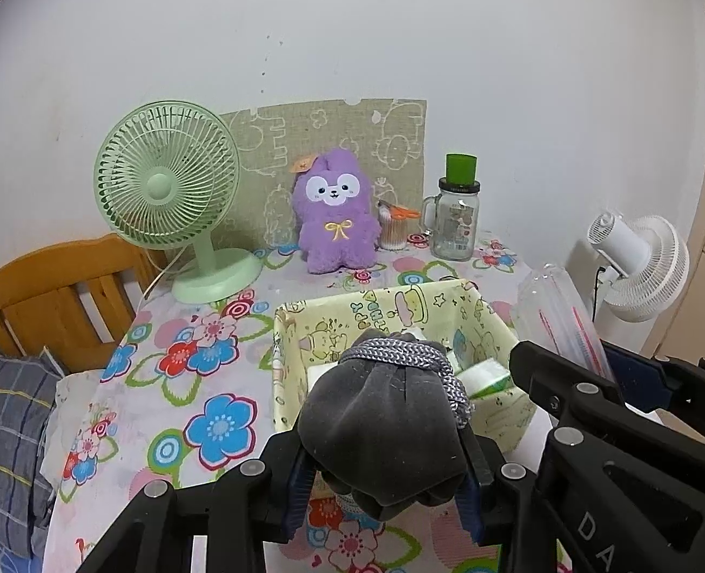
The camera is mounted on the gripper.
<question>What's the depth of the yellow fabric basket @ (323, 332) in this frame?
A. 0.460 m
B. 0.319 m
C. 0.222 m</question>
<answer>B</answer>
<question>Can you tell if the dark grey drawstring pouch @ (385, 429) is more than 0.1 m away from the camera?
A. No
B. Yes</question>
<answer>A</answer>
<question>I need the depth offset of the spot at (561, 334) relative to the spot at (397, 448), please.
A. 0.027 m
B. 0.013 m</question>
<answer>A</answer>
